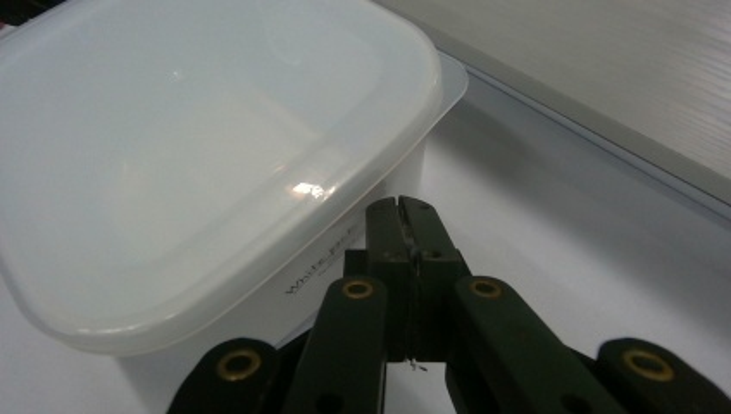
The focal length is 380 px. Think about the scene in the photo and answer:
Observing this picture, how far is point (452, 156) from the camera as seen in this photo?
16.0cm

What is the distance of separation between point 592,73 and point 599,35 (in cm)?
2.5

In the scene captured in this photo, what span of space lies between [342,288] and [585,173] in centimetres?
12.6

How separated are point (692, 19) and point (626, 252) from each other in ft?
0.378

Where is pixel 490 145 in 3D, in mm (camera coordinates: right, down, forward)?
(54, -26, 160)

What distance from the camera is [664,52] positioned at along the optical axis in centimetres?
15.7

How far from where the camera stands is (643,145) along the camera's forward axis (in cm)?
13.9

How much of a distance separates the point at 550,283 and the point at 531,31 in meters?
0.114

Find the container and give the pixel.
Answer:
(199,156)

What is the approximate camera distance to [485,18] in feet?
0.581

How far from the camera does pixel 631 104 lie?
145 millimetres

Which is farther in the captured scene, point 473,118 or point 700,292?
point 473,118

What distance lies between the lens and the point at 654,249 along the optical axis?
13.3 centimetres

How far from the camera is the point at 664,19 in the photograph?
16.6 centimetres

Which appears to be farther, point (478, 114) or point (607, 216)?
point (478, 114)

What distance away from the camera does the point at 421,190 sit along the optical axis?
153mm

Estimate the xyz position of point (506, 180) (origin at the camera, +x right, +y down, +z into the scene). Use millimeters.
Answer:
(57, -11, 152)

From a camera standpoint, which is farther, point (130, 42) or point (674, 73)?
point (674, 73)
